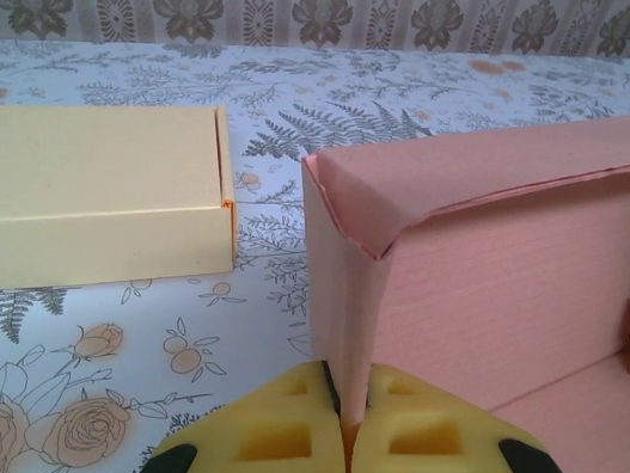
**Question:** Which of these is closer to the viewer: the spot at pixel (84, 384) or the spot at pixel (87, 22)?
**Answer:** the spot at pixel (84, 384)

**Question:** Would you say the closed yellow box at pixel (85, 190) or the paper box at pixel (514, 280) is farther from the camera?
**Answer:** the closed yellow box

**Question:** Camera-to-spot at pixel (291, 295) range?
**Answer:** 23.8 centimetres

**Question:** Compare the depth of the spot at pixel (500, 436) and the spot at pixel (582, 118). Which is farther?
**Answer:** the spot at pixel (582, 118)

